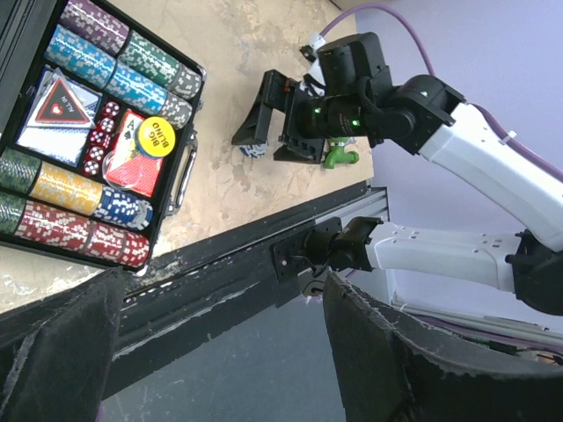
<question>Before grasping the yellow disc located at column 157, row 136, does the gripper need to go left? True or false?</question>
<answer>True.</answer>
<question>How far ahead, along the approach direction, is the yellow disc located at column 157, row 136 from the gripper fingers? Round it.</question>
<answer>31 cm in the pointing direction.</answer>
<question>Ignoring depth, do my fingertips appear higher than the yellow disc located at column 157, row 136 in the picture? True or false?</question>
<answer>False.</answer>
